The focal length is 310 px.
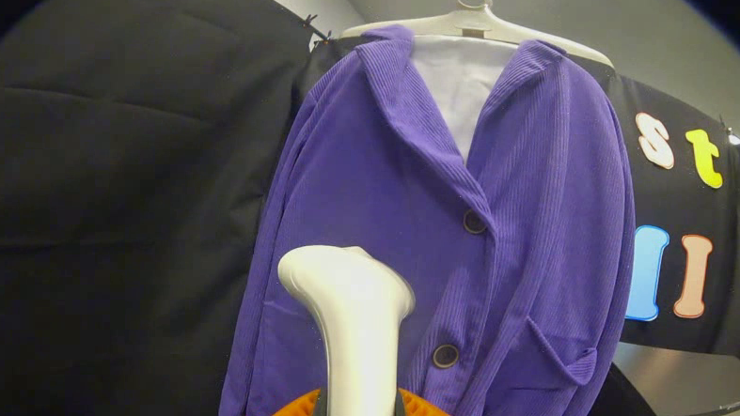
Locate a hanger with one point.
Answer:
(473, 20)

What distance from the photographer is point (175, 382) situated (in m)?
0.580

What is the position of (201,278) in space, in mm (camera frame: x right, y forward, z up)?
(-433, 687, -192)

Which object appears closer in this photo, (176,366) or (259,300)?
(259,300)

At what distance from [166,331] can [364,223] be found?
0.696 meters

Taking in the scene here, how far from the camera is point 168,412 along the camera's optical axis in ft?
1.759

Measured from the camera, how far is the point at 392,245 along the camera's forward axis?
258 millimetres

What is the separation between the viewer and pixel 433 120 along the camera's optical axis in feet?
0.916

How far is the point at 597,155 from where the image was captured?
0.227 meters

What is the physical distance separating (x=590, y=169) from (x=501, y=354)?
0.656 ft

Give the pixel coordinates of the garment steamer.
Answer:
(358, 360)

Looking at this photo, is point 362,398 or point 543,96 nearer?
point 362,398

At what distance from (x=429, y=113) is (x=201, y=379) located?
90.2 centimetres

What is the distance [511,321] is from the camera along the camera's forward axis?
188 mm

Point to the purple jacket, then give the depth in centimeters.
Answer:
[464,266], 22.5 centimeters

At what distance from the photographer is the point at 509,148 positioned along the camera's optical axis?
0.249 meters

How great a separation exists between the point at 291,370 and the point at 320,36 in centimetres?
152.6

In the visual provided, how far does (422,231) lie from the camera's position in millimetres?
251

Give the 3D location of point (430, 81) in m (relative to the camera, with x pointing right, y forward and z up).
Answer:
(0.066, 0.311, 0.164)

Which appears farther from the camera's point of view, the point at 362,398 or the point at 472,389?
the point at 472,389
